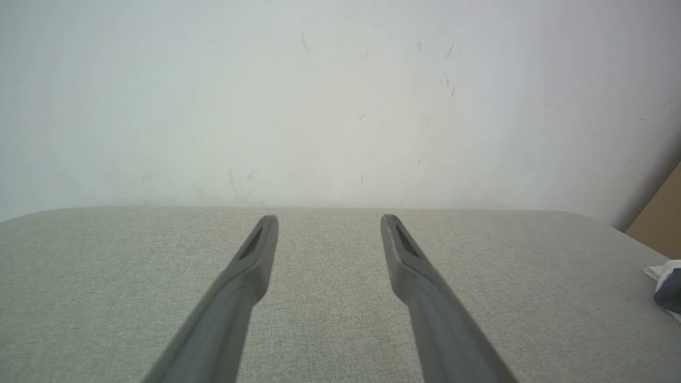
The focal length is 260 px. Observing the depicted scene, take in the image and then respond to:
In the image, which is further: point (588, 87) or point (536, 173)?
point (536, 173)

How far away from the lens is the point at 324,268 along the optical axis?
0.921 ft

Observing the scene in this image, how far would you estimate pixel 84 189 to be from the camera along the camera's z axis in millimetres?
454

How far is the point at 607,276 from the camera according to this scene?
1.064 ft

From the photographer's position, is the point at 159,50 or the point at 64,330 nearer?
the point at 64,330

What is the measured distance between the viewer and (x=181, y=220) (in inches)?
13.57

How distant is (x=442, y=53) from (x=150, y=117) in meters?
0.52

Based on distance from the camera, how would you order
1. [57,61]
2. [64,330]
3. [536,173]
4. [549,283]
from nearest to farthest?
[64,330] → [549,283] → [57,61] → [536,173]

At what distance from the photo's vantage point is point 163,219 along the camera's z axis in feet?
1.12

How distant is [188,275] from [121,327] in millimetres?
65

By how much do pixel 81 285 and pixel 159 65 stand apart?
1.053 ft

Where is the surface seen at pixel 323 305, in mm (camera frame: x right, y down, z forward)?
(-13, 108, 235)

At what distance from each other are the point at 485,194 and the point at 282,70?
0.58 metres

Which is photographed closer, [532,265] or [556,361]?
[556,361]

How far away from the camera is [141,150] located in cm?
44.5

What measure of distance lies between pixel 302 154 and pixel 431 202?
0.35 metres

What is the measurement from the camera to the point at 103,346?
0.594 feet

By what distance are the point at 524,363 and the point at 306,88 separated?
0.45 metres

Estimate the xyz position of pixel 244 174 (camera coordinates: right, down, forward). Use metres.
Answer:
(-0.181, -0.021, 0.508)

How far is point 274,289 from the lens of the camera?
247 millimetres

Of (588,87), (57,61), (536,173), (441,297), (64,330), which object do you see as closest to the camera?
(441,297)

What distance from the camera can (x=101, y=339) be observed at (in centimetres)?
18.5

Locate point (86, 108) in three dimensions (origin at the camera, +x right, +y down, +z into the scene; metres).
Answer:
(-0.394, -0.122, 0.394)
